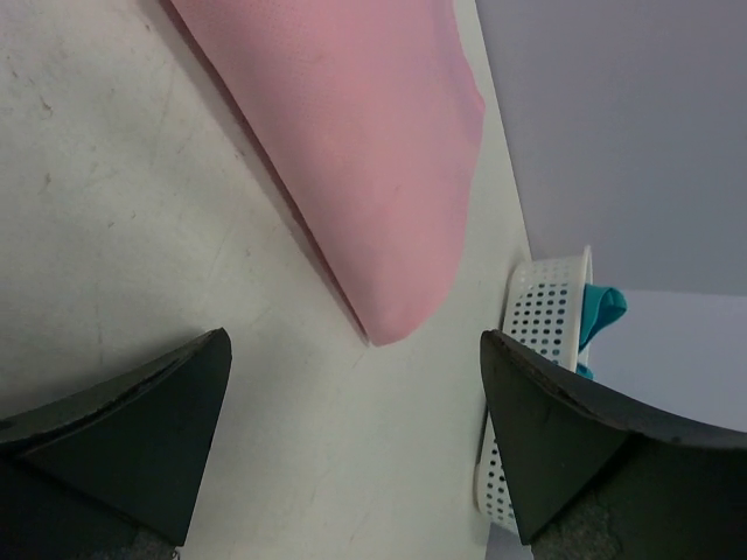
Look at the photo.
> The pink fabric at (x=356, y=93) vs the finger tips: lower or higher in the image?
Higher.
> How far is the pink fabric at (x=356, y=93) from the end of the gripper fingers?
Around 8.4 cm.
